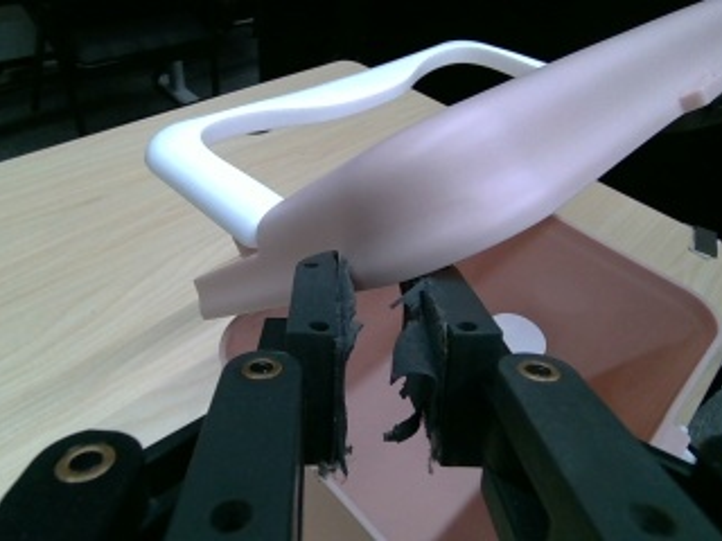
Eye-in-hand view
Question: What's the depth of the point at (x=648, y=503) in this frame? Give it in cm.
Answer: 4.9 centimeters

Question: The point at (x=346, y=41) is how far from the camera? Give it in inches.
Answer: 51.3 inches

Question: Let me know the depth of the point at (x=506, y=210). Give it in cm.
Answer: 9.0 centimeters

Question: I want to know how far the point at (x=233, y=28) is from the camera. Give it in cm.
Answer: 241.1 centimeters

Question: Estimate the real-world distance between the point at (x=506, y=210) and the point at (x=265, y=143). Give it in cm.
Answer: 51.2 centimeters

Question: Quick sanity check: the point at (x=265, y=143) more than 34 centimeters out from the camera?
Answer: Yes

